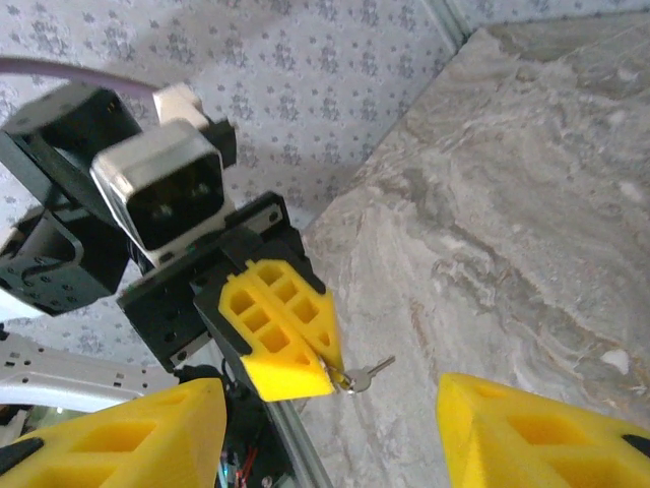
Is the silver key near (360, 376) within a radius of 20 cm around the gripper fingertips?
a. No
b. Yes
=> b
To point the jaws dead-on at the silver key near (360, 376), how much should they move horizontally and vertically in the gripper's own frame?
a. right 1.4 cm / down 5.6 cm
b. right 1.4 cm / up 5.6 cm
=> a
